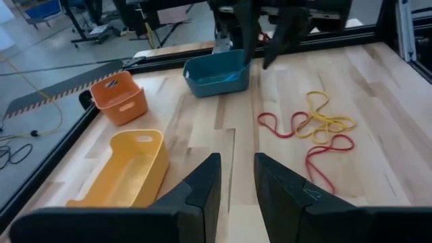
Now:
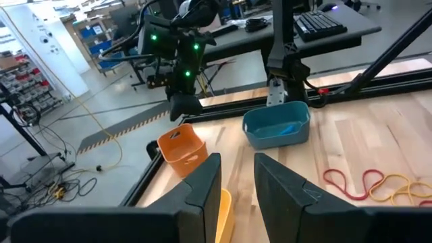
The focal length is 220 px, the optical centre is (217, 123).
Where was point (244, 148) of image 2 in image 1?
[185, 96]
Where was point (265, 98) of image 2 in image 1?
[211, 49]
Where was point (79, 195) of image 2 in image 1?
[11, 163]
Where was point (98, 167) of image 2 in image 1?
[34, 132]
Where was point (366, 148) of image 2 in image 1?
[298, 94]
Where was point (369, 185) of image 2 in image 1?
[296, 125]
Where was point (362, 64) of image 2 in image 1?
hidden
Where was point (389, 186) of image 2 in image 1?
[311, 125]
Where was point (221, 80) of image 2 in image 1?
[174, 40]
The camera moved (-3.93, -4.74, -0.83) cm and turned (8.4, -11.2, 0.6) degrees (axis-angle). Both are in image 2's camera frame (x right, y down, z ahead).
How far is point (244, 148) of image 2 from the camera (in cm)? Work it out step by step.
Same point in image 1: (185, 96)
Lens distortion: small
Corrected for the turn = (185, 96) rotated by (-8.4, 11.2, -0.6) degrees = (228, 129)
Shift in y = 129 - 148 = -19 px
Pixels from centre = 129 - 123 = 6 px
Depth = (focal length × move down - pixels from centre × move ahead) / shift = (220 × (-4.74) - 6 × (-0.83)) / (-19) = (-1042.8 - (-4.98)) / (-19) = -1037.82 / (-19) = 54.6 cm
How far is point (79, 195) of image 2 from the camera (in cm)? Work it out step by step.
Same point in image 1: (11, 163)
Lens distortion: small
Corrected for the turn = (11, 163) rotated by (-8.4, 11.2, -0.6) degrees = (75, 191)
Shift in x = 75 - 79 = -4 px, too small to triangulate
Depth by eye ≈ 212.6 cm
